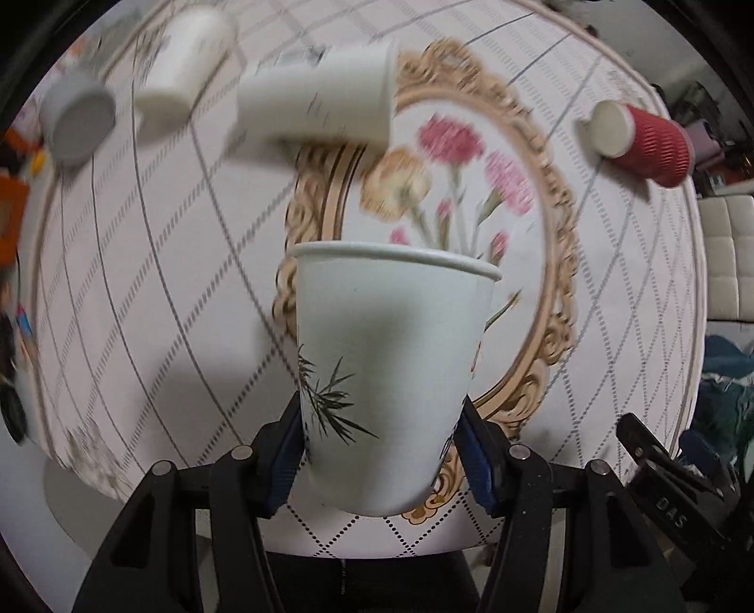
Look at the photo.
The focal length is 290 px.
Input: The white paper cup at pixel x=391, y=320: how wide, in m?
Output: 0.052 m, roughly.
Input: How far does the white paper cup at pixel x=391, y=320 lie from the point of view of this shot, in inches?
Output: About 2.7 in.
